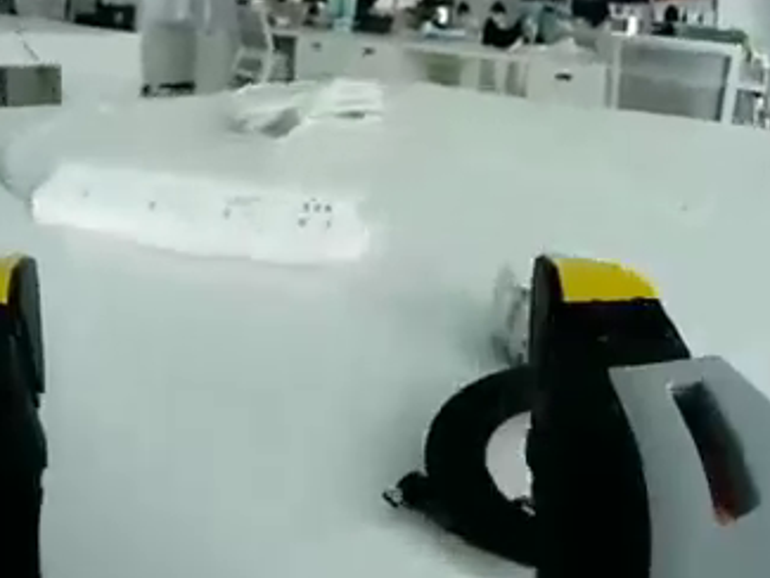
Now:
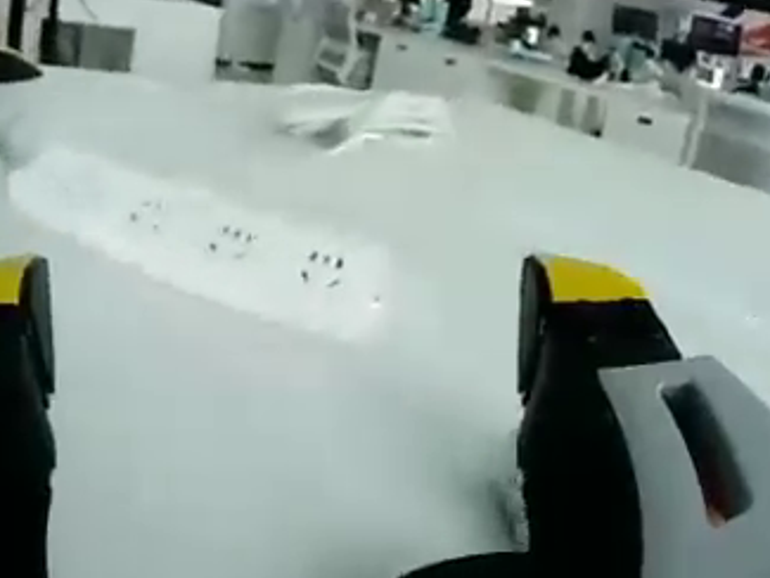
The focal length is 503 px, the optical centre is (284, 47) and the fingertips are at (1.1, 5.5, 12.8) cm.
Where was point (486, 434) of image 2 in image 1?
[478, 310]
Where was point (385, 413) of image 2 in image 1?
[369, 333]
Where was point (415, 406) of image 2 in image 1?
[400, 315]
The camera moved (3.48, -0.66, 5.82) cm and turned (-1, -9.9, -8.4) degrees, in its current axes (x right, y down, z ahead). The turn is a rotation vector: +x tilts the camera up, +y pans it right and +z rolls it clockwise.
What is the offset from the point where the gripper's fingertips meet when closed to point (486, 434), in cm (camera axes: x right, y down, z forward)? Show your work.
Match in image 1: (478, 310)
Lens distortion: too large to triangulate
Depth ≈ 14.3 cm
Right of the camera ≈ 8.0 cm
Down from the camera ≈ 15.4 cm
From the fingertips = (right, down, depth) - fingertips = (8.0, 15.4, 14.3) - (1.1, 5.5, 12.8) = (6.9, 9.9, 1.5) cm
If I closed now, would that point be between the fingertips? no
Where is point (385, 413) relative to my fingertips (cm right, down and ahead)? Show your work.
Match in image 1: (369, 333)
Lens distortion: too large to triangulate
Depth ≈ 15.7 cm
Right of the camera ≈ 4.0 cm
Down from the camera ≈ 14.5 cm
From the fingertips = (right, down, depth) - fingertips = (4.0, 14.5, 15.7) - (1.1, 5.5, 12.8) = (2.9, 9.0, 2.9) cm
If I closed now, would that point be between the fingertips? no
